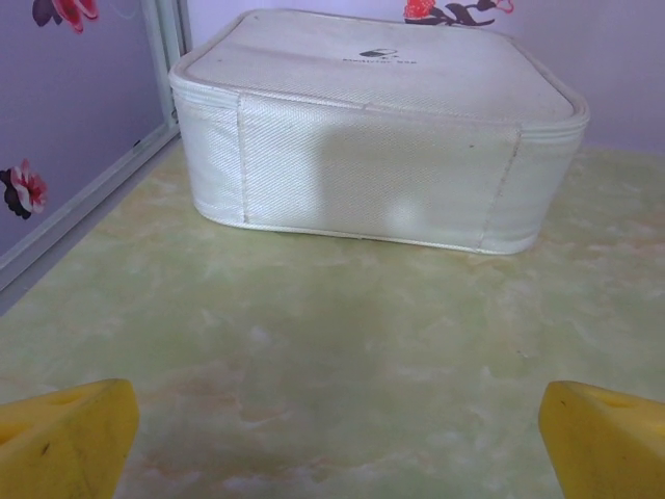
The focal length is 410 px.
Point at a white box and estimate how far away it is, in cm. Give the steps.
Pixel: (330, 125)
Opposite edges: (177, 108), (576, 151)
Apparent size = √((576 - 177)² + (151 - 108)²) = 401 px
Physical size ≈ 23.4 cm
Depth = focal length · physical size / apparent size = 410 · 23.4 / 401 = 23.9 cm
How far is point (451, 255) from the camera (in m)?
0.270
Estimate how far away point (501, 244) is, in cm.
26.7
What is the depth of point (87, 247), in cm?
25.1
